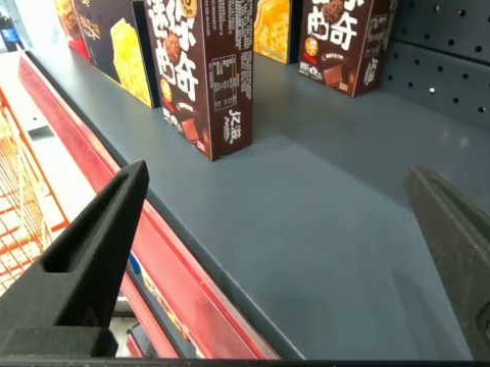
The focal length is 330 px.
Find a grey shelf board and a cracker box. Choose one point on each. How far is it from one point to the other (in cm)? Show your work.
Grey shelf board: at (289, 214), depth ~ 25.7 cm
Cracker box: at (345, 24), depth ~ 37.6 cm
Difference across the image ~ 21.8 cm
Depth difference = 37.6 - 25.7 = 11.9 cm
Total distance = sqrt(difference across the image**2 + depth difference**2) = sqrt(21.8**2 + 11.9**2) = 24.8 cm
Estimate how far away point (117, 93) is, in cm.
40.2
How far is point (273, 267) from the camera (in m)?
0.221
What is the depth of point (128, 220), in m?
0.103
